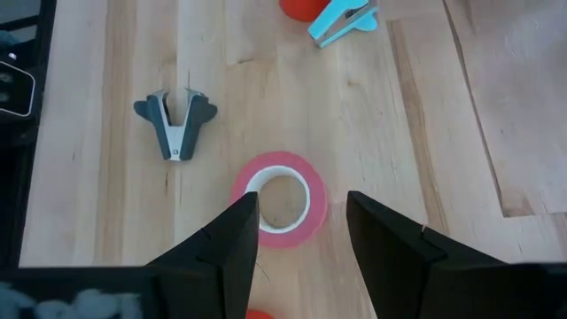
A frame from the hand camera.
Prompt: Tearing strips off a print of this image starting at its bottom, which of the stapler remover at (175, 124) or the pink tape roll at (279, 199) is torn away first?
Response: the pink tape roll

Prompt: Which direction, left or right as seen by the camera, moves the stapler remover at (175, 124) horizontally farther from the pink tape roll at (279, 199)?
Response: left

